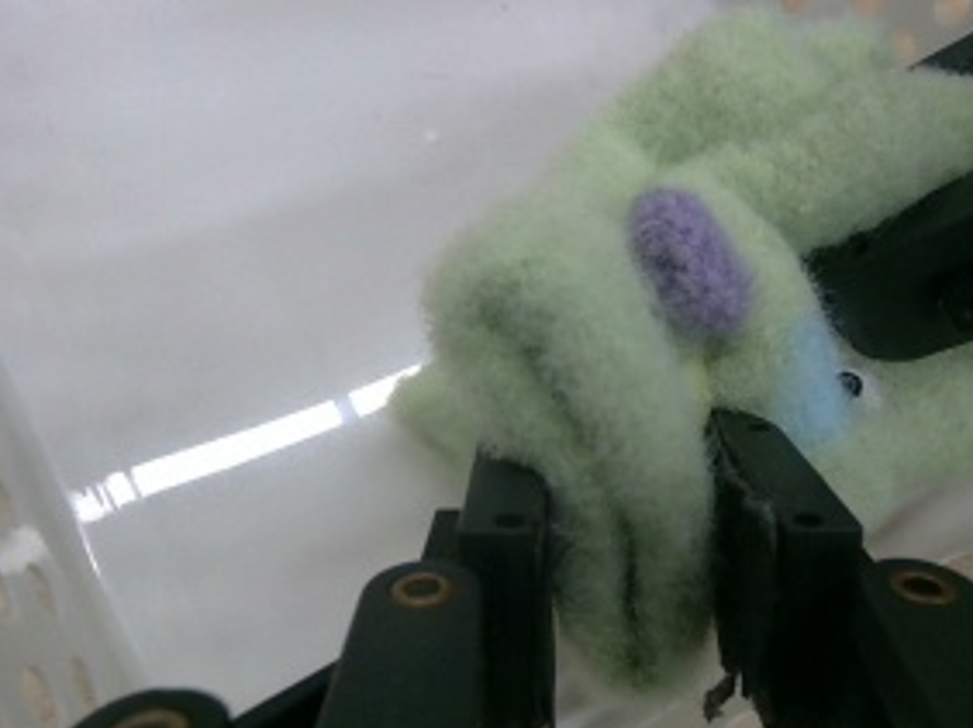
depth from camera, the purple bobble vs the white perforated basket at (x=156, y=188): closer
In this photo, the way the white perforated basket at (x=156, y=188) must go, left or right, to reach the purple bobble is right.
